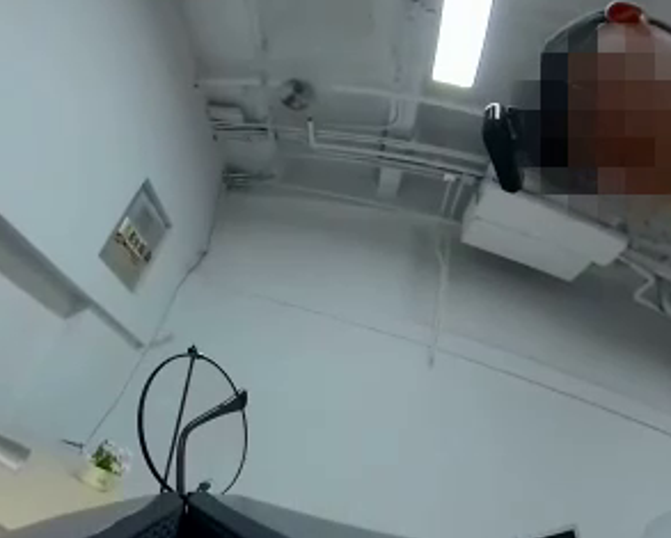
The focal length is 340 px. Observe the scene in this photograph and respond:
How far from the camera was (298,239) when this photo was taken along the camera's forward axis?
2.741 m

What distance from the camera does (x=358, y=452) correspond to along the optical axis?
79.56 inches

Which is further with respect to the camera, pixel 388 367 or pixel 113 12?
pixel 388 367

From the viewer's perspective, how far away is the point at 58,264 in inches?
47.47

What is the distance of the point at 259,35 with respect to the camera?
75.21 inches

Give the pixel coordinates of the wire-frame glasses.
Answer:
(193, 420)

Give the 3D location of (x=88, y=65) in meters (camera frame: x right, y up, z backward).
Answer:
(-0.975, 0.971, -1.183)

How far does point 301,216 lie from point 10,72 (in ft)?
7.272

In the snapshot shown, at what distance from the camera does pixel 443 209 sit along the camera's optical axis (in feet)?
9.123

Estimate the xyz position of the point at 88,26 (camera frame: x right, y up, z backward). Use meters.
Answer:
(-0.938, 1.140, -1.130)

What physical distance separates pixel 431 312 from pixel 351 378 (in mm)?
731

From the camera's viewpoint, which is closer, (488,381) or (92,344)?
(92,344)

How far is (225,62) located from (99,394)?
2.318 m

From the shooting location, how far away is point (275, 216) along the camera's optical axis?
9.300 ft

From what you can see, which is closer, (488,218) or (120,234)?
(120,234)

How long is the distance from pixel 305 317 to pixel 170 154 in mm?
1400

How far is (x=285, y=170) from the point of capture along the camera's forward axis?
2831 mm

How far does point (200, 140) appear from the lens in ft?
7.571
